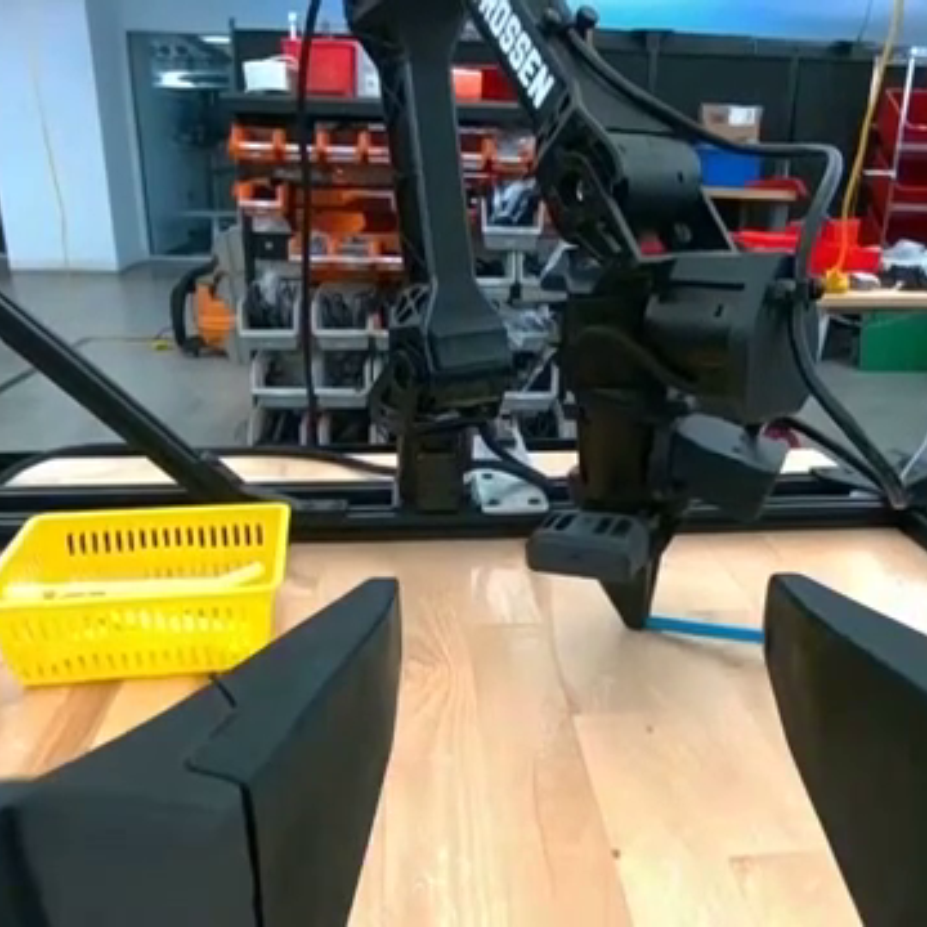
**Question:** Project the fingertip-to-yellow basket at (x=155, y=632) vector onto the approach axis: how long is it? (in inches) Leave out the unit.
**Answer:** 11.0

**Question:** Am I supposed to move up or down in my camera frame to point at the yellow basket at (x=155, y=632)?
**Answer:** down

**Question:** Check: the yellow basket at (x=155, y=632) lies to the left of the end effector? True or false?
**Answer:** True

